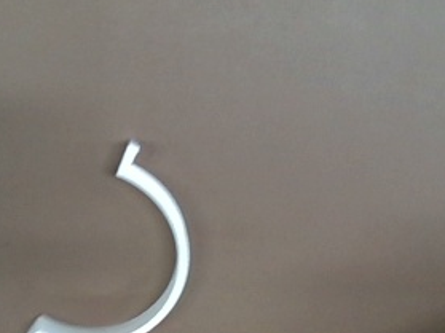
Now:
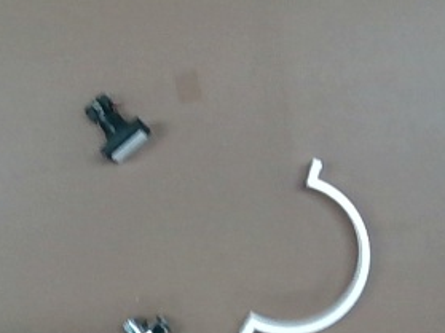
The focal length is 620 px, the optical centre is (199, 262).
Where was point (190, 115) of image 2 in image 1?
out of view
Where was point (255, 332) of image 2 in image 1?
out of view
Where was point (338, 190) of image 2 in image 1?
[158, 181]
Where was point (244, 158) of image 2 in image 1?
[40, 124]
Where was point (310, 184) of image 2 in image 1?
[122, 172]
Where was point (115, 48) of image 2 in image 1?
out of view
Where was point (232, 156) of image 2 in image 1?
[23, 120]
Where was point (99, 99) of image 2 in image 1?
out of view
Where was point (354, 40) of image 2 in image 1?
out of view
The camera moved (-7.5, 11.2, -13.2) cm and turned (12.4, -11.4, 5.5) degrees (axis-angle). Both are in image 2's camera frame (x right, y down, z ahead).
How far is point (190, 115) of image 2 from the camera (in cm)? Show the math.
In image 1: out of view, so can't triangulate
Estimated depth ≈ 62.3 cm
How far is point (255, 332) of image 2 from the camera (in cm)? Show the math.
In image 1: out of view, so can't triangulate
Estimated depth ≈ 64.4 cm
